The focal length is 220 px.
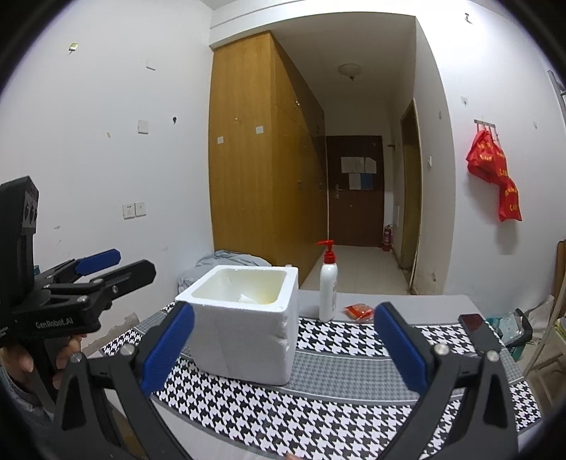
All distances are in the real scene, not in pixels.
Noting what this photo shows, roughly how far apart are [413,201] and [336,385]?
8.956 ft

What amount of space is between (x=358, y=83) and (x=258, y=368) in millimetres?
3242

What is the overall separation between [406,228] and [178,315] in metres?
2.976

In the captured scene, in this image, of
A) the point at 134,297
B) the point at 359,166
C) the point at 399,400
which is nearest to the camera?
the point at 399,400

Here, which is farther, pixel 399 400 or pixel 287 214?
pixel 287 214

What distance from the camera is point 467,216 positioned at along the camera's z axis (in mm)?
1012

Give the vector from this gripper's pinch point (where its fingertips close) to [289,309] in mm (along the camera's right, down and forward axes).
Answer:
(8, 67, 186)

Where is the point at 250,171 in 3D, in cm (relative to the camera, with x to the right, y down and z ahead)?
(-25.2, -52.2, 157.4)

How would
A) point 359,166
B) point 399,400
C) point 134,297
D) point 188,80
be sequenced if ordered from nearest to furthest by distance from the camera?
point 399,400, point 134,297, point 188,80, point 359,166

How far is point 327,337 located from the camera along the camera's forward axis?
444mm

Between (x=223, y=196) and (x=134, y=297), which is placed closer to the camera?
(x=134, y=297)

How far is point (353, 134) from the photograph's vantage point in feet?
11.385

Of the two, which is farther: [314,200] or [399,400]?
[314,200]

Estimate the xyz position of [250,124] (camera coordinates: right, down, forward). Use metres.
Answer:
(-0.256, -0.894, 1.483)

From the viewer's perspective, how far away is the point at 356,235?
3888mm

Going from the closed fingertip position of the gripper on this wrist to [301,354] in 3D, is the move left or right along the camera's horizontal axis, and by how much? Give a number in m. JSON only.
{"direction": "right", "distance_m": 0.036}

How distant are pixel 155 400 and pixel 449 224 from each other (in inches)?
64.76

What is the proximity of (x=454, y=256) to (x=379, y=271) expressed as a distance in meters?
1.634

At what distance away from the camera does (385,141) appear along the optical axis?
3.285 meters

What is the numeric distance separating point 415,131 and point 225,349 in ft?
8.671

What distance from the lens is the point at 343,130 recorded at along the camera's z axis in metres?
3.501

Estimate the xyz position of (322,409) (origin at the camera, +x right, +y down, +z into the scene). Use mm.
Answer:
(60, 260, 256)

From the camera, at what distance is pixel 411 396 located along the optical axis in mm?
240

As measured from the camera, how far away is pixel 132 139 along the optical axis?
3.155 feet

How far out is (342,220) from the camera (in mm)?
3909

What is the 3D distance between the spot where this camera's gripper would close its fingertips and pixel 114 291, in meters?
0.112

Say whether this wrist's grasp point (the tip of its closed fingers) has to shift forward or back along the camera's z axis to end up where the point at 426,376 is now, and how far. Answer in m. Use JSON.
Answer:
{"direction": "back", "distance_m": 0.073}
